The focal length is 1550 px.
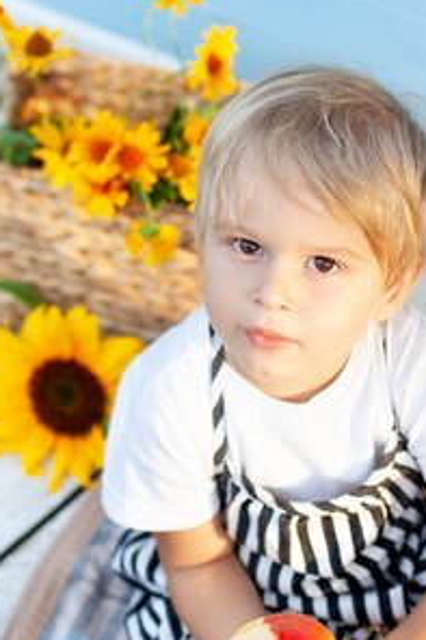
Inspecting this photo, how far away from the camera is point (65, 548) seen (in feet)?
6.88

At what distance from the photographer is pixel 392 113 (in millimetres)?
1567

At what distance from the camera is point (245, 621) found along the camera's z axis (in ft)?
5.67

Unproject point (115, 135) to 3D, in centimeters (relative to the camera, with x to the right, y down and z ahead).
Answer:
(-13, -25, 213)

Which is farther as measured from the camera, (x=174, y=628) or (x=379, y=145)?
(x=174, y=628)

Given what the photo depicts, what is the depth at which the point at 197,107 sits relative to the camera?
2.27 metres

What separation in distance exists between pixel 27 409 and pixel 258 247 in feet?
2.45

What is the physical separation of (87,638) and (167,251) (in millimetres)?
530

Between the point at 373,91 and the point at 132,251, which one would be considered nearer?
the point at 373,91

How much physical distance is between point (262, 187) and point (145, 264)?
739 millimetres

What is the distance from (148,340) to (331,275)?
0.84 metres

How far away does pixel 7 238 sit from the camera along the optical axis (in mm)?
2308

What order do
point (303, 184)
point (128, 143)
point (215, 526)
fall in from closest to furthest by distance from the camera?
1. point (303, 184)
2. point (215, 526)
3. point (128, 143)

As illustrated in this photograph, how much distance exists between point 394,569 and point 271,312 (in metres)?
0.46

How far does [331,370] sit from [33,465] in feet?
2.11

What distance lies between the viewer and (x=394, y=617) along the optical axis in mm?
1820

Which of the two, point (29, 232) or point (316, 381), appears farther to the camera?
point (29, 232)

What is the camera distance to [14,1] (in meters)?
3.02

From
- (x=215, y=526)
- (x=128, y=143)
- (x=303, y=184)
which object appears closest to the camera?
(x=303, y=184)

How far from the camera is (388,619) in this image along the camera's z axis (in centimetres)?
182

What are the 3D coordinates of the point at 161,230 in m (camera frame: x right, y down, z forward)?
(-0.07, -0.12, 2.12)

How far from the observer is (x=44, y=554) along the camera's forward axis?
2117 mm

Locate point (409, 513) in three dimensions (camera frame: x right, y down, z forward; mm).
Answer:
(229, 225, 1793)
